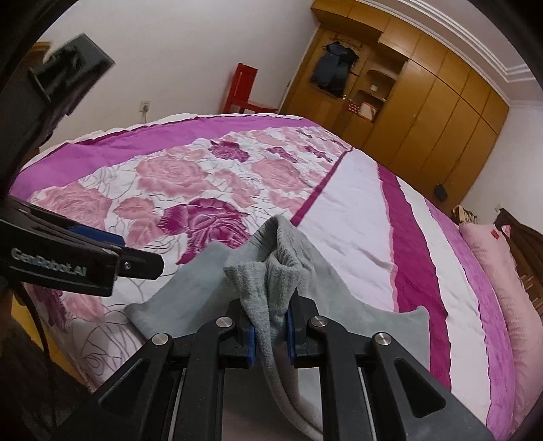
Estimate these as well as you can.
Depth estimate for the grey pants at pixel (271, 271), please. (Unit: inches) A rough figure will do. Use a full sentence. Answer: Measured from the camera, the grey pants at pixel (271, 271) is 4 in away.
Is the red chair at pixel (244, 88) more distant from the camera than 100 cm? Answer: yes
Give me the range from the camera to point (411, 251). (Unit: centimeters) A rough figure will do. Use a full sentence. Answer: The range from the camera to point (411, 251) is 45 cm.
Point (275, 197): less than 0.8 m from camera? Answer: yes
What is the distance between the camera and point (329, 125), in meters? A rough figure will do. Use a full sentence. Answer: From where the picture was taken, point (329, 125) is about 2.89 m away.
